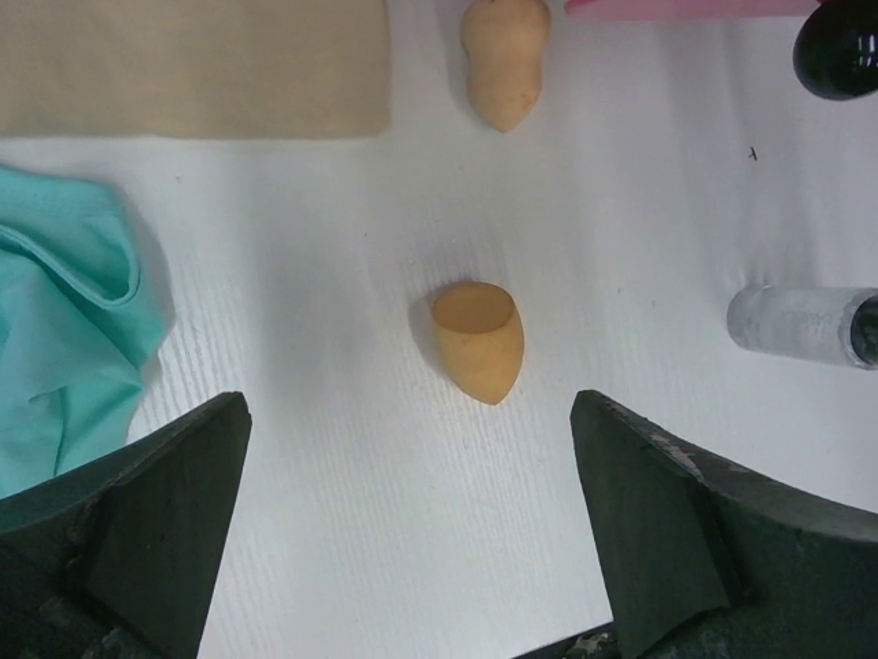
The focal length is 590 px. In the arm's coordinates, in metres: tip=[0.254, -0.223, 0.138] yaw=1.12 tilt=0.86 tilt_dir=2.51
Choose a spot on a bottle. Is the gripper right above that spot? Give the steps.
Bottle: pixel (862, 328)
Where the gripper would land: (356, 360)
Error right in the image: about 0.199 m
Error up in the image: about 0.013 m
Image right, in the arm's axes = (cos(yaw), sin(yaw)) = (cos(1.12), sin(1.12)) = (0.436, 0.900)
Image up, in the arm's axes = (-sin(yaw), cos(yaw)) = (-0.900, 0.436)
Move = error right * image right + error up * image up = 0.199 * (0.436, 0.900) + 0.013 * (-0.900, 0.436) = (0.075, 0.185) m
Goal = tip + move = (0.254, -0.223) + (0.075, 0.185) = (0.329, -0.038) m
Length of the move = sqrt(0.075^2 + 0.185^2) = 0.200 m
Lined up (within 0.02 m)? 0.200 >= 0.02, so no
